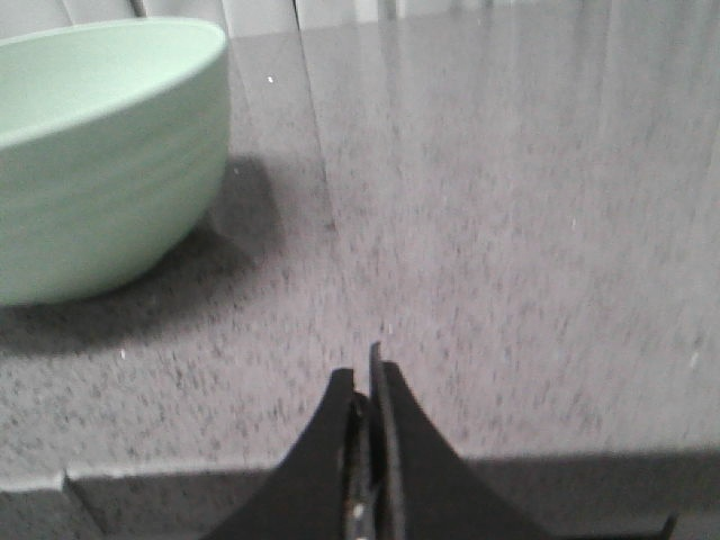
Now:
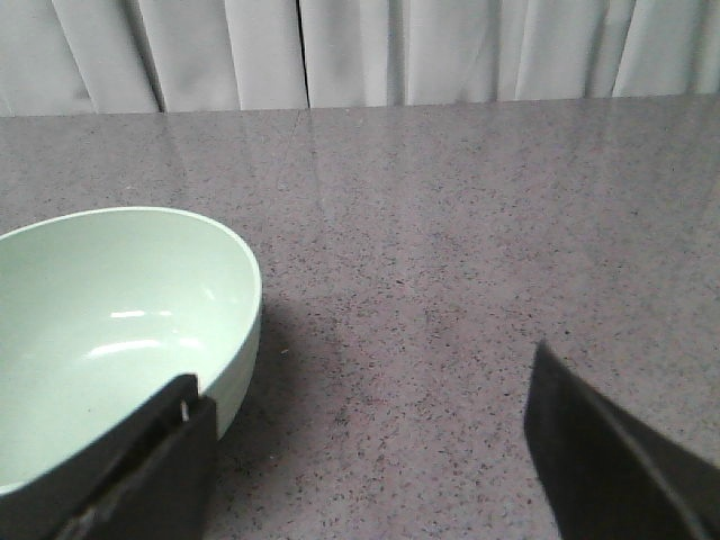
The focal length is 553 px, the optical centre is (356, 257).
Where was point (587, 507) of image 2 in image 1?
on the gripper
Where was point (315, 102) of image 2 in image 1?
[305, 24]
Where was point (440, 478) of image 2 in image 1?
[441, 259]
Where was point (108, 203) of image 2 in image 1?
hidden
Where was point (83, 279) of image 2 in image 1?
[51, 109]
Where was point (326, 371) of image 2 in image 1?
[316, 196]
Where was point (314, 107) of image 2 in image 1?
[304, 28]
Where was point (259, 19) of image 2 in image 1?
out of view
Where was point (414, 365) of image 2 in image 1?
[411, 183]
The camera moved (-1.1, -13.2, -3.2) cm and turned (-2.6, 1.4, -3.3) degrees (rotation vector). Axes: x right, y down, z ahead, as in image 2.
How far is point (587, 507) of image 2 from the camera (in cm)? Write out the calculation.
Match in image 1: it moves with the camera, so can't triangulate
Depth by eye ≈ 8.9 cm
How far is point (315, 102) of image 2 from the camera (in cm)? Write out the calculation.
Match in image 1: (305, 24)
Lens distortion: small
With the camera's turn undone = (305, 24) rotated by (2.6, -1.4, 3.3) degrees = (305, -10)
Parallax in y = -10 - 102 = -112 px
Pixels from centre = -10 - 257 = -267 px
Depth = (focal length · move down - pixels from centre · move ahead) / parallax = (553 · (-13.2) - (-267) · (-3.2)) / (-112) = (-7299.6 - 854.4) / (-112) = -8154 / (-112) = 72.8 cm
